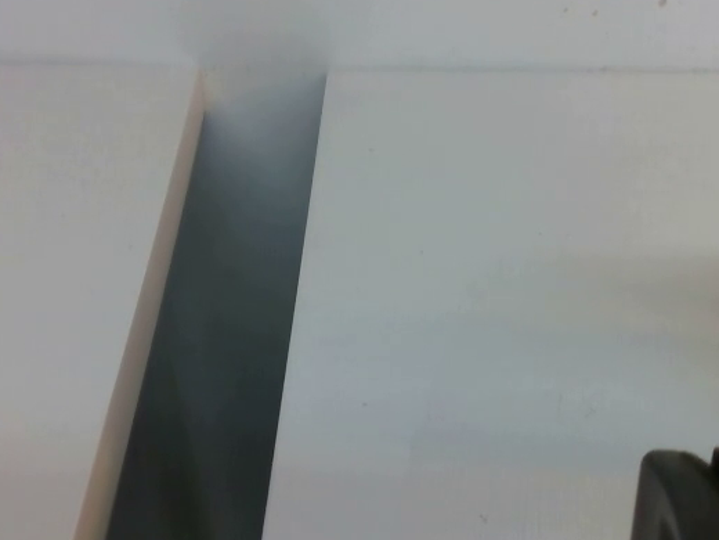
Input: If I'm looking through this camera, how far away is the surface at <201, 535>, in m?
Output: 0.633m.
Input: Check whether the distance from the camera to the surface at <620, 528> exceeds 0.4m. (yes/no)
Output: No.
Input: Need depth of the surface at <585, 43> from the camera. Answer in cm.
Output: 56.6cm.
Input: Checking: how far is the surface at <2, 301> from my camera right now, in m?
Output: 0.389m.
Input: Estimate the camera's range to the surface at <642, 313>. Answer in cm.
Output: 37.9cm.
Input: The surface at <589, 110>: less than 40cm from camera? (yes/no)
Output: No.
